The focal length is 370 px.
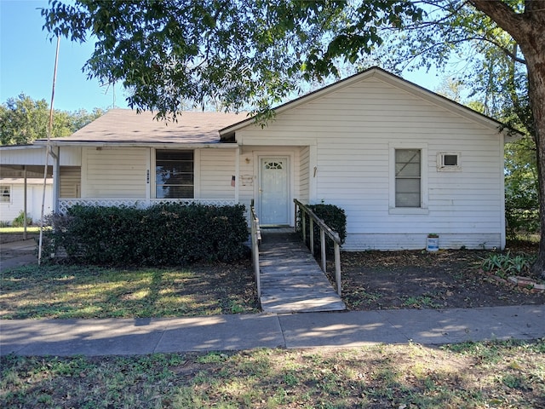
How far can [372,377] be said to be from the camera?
3.46 metres

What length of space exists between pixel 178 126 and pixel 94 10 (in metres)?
7.10

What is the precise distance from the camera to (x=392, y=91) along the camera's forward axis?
1049cm

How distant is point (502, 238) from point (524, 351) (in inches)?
303

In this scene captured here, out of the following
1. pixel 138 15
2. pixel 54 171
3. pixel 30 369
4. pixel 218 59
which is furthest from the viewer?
pixel 54 171

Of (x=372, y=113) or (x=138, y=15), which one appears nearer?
(x=138, y=15)

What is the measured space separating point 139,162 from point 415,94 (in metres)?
8.39

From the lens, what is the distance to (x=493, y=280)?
711 cm

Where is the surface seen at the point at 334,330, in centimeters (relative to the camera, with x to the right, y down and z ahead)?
(81, 165, 482)

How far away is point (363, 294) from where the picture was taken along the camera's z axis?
6.47 m

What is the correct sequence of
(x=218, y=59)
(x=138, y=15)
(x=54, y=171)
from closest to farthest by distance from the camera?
(x=138, y=15) < (x=218, y=59) < (x=54, y=171)

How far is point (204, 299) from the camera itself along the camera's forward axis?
6.22 m

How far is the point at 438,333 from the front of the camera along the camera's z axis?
15.2 ft

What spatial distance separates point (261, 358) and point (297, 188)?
8.05 metres

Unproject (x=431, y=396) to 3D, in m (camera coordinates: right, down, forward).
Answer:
(1.34, 1.62, 3.11)

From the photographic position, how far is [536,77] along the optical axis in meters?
6.93

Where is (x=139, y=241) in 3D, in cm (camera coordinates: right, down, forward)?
(-316, 88, 873)

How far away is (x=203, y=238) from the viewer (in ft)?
29.2

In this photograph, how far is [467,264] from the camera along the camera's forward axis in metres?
8.66

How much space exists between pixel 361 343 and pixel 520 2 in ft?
35.0

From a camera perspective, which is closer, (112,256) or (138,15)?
(138,15)

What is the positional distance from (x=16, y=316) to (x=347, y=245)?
7795mm
